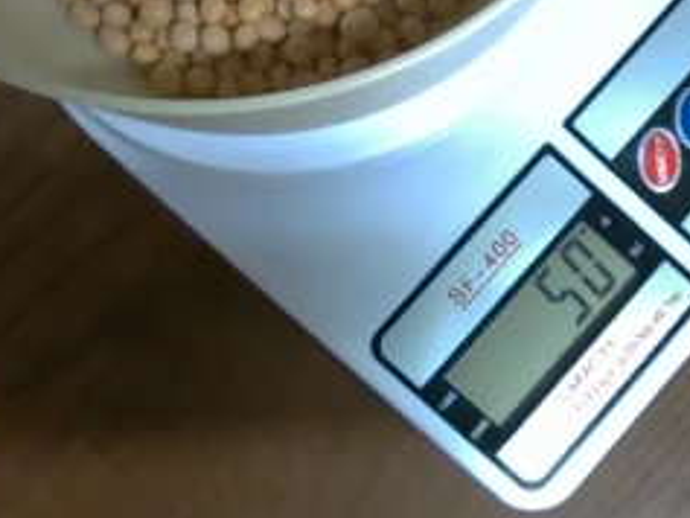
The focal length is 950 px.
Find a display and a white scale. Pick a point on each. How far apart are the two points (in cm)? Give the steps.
Display: pixel (577, 283), depth ≈ 23.8 cm
White scale: pixel (513, 266), depth ≈ 23.7 cm
Difference in the image plane ≈ 1.7 cm
Depth difference = 23.8 - 23.7 = 0.1 cm
Straight-line distance = √(difference in the image plane² + depth difference²) = √(1.7² + 0.1²) = 1.7 cm
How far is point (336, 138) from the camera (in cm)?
22.1
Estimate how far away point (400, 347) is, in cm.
23.3
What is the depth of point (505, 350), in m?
0.24
